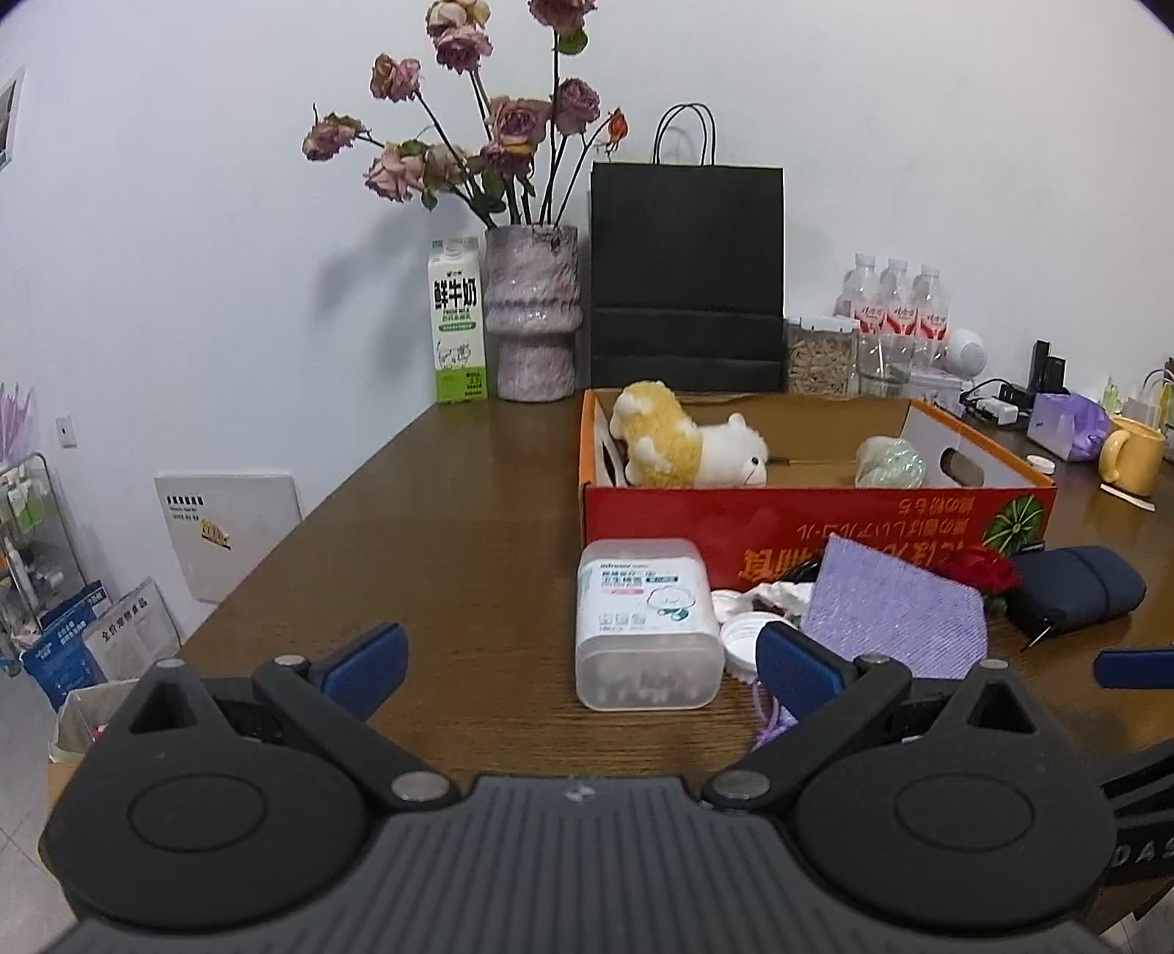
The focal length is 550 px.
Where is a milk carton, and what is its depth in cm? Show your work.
Pixel: (459, 323)
Edges: (430, 321), (482, 318)
Size in the image = sqrt((482 - 430)^2 + (321 - 318)^2) = 52 px
True size ≈ 7.2 cm
Depth = focal length * true size / size in the image = 550 * 7.2 / 52 = 76.2 cm
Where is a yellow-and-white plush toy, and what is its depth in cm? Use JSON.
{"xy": [683, 448], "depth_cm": 41.0}
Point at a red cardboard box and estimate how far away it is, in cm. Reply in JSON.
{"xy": [808, 514], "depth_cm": 28.1}
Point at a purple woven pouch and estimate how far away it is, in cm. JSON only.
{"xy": [892, 617], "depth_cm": 21.9}
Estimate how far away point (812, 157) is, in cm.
66.3
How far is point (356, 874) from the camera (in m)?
0.041
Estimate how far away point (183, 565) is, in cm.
105.9
